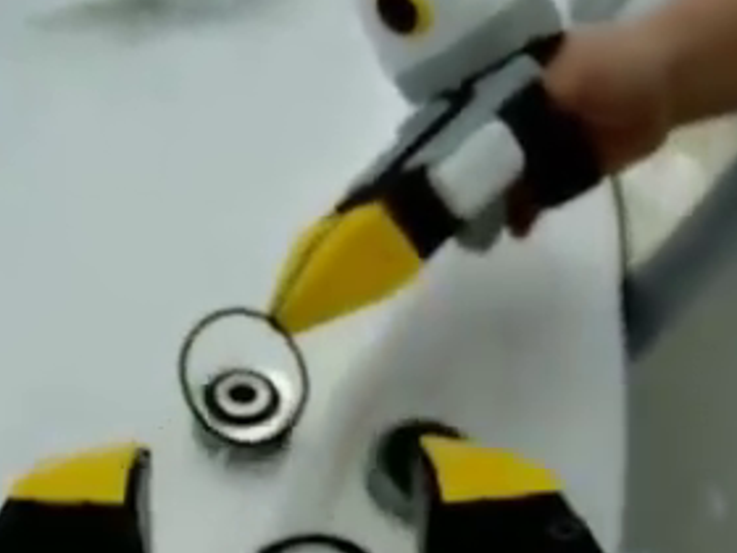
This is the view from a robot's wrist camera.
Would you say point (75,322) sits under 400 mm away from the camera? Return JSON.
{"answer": true}

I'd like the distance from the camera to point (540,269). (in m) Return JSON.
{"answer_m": 0.338}

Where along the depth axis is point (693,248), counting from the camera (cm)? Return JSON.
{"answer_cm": 30.1}

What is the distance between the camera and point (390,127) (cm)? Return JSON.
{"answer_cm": 47.1}

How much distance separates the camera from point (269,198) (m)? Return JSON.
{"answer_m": 0.361}

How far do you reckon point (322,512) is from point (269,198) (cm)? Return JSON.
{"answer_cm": 21.9}

